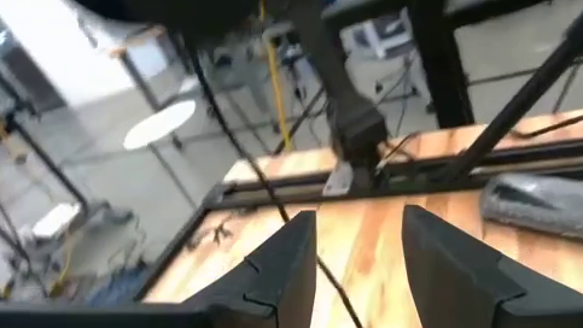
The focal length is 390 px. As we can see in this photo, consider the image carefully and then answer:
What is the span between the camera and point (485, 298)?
0.202 ft

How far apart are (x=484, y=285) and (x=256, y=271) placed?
0.039 metres

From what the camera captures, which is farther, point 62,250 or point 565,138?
point 62,250

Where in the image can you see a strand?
(339, 290)

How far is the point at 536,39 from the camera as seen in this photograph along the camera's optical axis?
2.515 m

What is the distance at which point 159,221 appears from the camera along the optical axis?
2572 mm

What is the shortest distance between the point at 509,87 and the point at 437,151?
1.861 meters

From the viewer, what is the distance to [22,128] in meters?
2.548

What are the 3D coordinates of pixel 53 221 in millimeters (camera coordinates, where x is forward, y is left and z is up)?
(2787, 1615, -391)

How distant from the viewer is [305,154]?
0.860 metres

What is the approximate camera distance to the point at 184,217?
249.9cm

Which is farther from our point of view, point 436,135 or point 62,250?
point 62,250

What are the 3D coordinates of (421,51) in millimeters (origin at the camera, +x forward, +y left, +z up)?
(906, -311, 269)

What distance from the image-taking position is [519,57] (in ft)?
7.893

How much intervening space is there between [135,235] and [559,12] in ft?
10.995

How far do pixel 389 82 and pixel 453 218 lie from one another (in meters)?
2.133

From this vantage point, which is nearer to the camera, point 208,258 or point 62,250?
point 208,258

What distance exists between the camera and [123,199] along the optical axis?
3.067m
